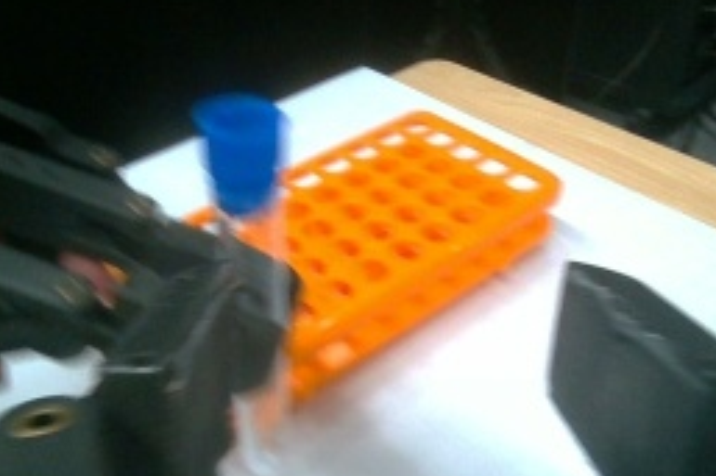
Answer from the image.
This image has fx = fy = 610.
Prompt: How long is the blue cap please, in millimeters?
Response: around 23 millimeters

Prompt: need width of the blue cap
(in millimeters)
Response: Best guess: 14 millimeters.

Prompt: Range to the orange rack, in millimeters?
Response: 337 millimeters.

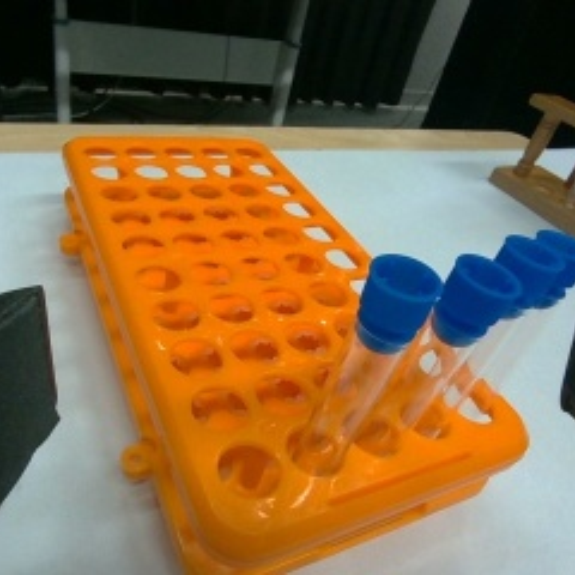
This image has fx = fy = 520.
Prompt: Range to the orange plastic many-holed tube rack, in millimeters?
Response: 225 millimeters.

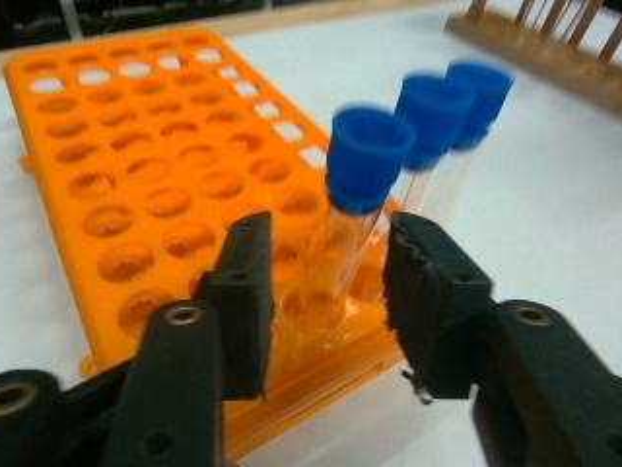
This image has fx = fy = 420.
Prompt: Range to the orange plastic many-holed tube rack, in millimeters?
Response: 187 millimeters.

